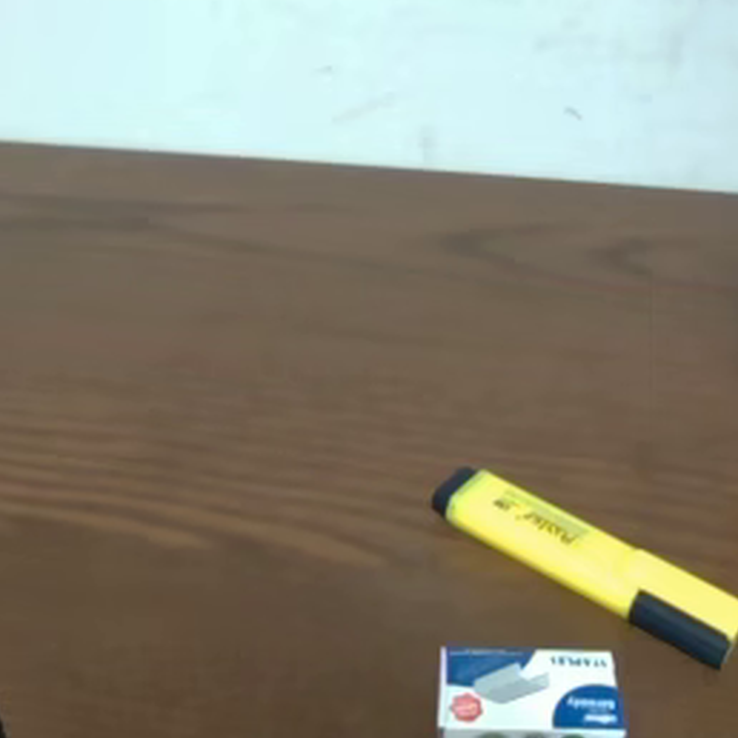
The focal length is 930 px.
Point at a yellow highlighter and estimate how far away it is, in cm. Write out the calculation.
Pixel: (667, 599)
Opposite edges: (438, 486), (736, 638)
Span in the image = sqrt((736 - 438)^2 + (638 - 486)^2) = 335 px
True span: about 11.5 cm
Depth = focal length * true span / span in the image = 930 * 11.5 / 335 = 31.9 cm
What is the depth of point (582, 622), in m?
0.312
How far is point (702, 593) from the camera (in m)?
0.303
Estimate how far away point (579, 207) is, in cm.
57.2
